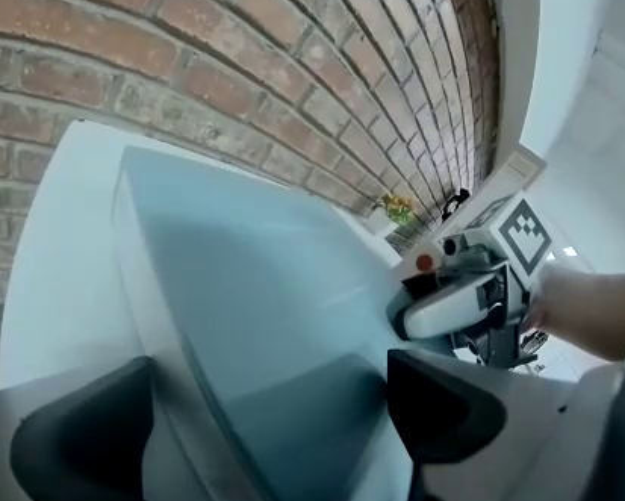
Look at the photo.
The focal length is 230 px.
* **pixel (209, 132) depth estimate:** 28 centimeters
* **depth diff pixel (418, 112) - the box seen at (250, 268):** 42 centimeters
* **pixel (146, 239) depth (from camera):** 6 centimeters
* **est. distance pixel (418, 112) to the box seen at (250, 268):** 62 centimeters
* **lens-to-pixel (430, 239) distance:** 35 centimeters
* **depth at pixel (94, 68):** 13 centimeters
